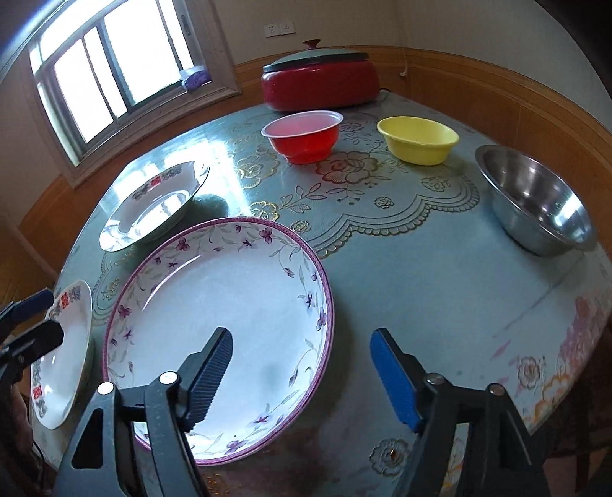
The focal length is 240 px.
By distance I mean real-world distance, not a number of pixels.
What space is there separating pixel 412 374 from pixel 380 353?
0.026m

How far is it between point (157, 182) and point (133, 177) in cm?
30.3

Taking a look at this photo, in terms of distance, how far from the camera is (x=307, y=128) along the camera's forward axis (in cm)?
32.7

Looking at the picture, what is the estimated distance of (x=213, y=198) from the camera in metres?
0.297

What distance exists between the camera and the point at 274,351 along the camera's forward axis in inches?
5.80

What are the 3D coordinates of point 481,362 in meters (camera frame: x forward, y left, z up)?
(0.115, -0.123, -0.065)

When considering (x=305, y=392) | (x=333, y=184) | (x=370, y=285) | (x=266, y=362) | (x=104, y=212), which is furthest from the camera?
(x=104, y=212)

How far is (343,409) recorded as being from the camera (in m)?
0.123

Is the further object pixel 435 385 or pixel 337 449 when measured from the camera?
pixel 337 449

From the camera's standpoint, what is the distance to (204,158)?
414mm

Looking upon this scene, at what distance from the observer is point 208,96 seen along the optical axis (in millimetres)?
1016

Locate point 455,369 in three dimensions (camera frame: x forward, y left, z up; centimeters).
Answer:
(11.9, -10.1, -6.7)

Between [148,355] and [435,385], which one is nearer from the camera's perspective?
[435,385]

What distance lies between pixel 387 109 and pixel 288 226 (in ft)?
1.472

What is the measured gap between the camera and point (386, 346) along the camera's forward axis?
0.094 m

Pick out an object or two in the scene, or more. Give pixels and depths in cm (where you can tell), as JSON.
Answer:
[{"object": "yellow bowl", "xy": [419, 140]}, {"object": "steel bowl", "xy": [536, 199]}, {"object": "purple-rimmed floral plate", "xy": [230, 310], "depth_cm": 17.4}, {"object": "table", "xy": [440, 275], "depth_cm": 16.4}, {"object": "red bowl", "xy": [304, 136], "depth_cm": 25.4}, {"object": "red lidded pot", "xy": [319, 86], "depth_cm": 42.3}]

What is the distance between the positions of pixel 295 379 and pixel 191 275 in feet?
0.449

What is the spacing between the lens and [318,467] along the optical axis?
0.101 meters
